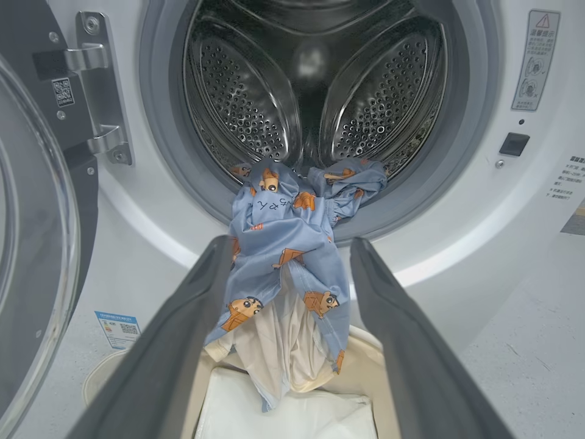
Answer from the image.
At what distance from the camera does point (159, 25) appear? 24.3 centimeters
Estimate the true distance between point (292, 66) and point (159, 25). 39.0 centimeters
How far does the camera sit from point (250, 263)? 34.1 centimeters
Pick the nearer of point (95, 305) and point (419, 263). point (419, 263)
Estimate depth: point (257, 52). 57.3 centimeters
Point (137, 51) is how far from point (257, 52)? 36.8 centimeters
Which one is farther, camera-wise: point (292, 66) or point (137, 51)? point (292, 66)
